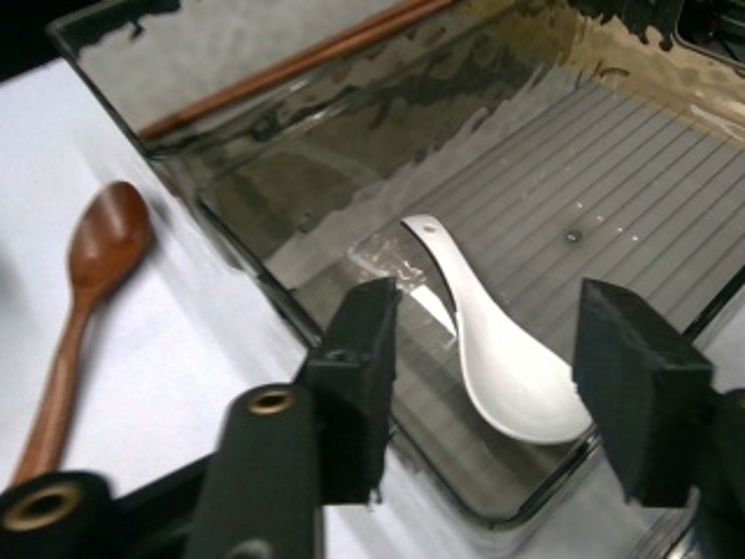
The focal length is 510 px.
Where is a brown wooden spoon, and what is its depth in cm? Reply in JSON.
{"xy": [110, 241], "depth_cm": 25.3}
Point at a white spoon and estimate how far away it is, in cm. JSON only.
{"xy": [518, 378], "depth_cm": 20.2}
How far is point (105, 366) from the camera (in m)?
0.23
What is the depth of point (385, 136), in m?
0.26
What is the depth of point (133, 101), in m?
0.30
